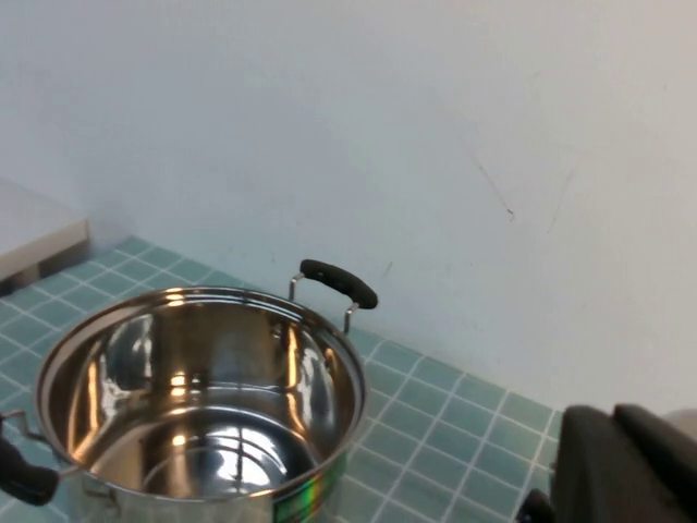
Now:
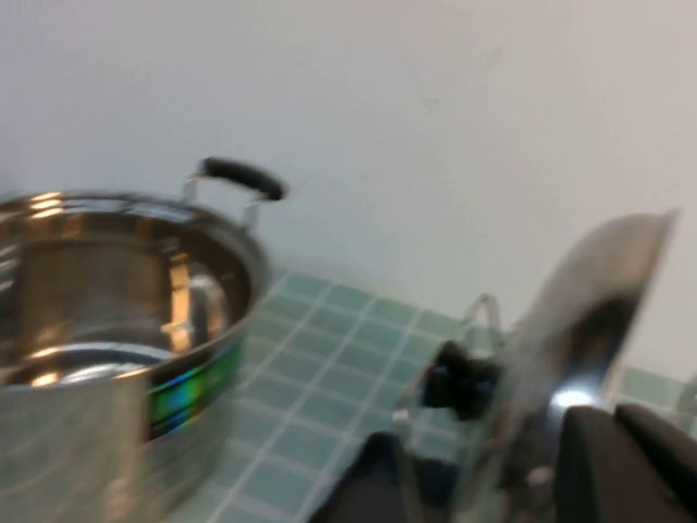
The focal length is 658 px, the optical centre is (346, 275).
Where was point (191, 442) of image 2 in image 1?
out of view
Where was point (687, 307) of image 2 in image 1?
out of view
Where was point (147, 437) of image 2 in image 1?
out of view
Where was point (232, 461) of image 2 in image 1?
out of view
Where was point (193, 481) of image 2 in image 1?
out of view
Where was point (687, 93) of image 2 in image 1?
out of view
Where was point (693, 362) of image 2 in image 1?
out of view
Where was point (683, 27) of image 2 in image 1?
out of view
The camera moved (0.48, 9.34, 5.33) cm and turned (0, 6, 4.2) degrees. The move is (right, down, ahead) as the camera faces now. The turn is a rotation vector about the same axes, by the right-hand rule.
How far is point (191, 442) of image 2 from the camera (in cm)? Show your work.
In image 1: out of view, so can't triangulate
Depth ≈ 39.2 cm
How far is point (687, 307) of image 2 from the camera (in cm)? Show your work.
In image 1: out of view, so can't triangulate
Depth ≈ 62.3 cm
